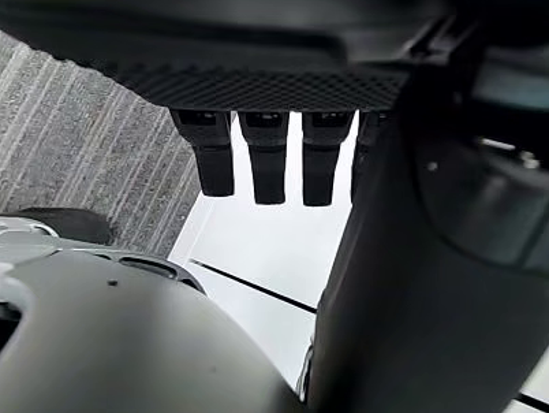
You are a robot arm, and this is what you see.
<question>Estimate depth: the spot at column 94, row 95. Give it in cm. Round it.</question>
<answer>about 60 cm</answer>
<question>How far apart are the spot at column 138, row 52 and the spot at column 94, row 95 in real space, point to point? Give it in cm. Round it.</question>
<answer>about 60 cm</answer>
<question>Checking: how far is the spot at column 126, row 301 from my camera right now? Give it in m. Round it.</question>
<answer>about 0.08 m</answer>
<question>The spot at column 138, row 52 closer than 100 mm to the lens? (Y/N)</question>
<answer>Y</answer>
